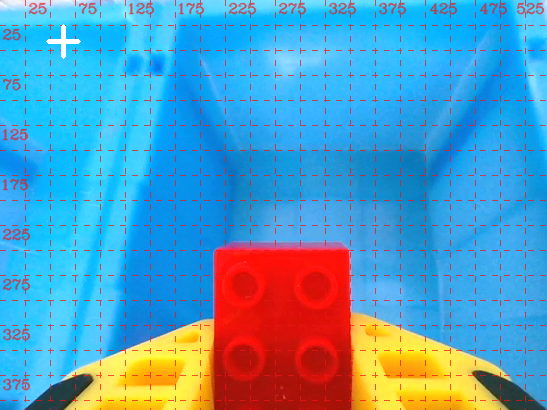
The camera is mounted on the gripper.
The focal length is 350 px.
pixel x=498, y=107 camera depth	0.138 m
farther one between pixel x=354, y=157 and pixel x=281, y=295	Pixel x=354, y=157
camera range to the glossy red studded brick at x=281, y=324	0.073 m
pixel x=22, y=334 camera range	0.219 m
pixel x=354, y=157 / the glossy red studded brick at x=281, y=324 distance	0.176 m
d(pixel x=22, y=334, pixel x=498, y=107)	0.286 m
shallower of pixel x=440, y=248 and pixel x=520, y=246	Pixel x=520, y=246
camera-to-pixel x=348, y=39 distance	0.149 m
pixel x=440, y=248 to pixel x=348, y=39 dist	0.124 m
